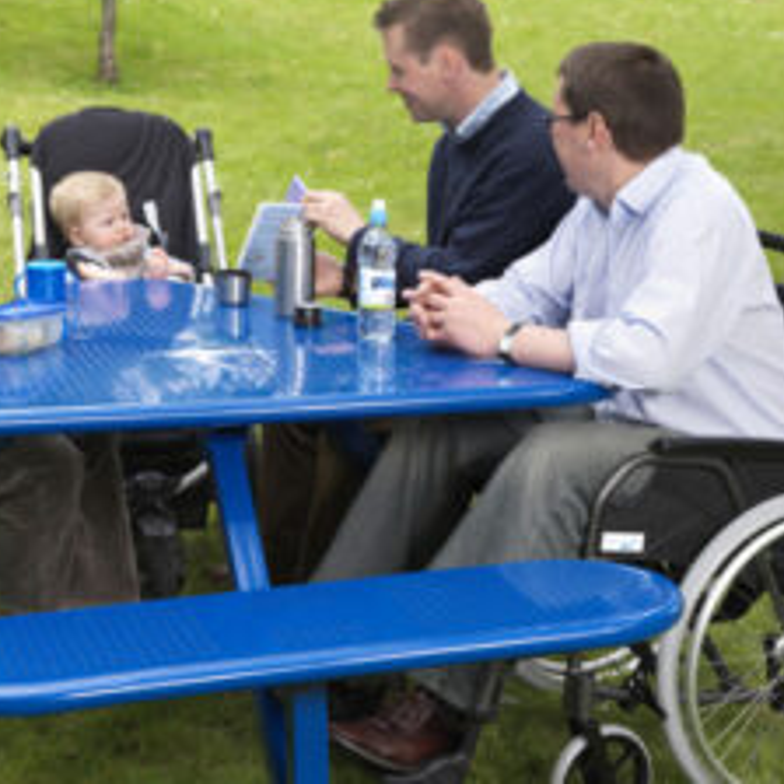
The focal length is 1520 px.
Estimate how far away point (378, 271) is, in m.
3.764
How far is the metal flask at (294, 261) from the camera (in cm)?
394.9
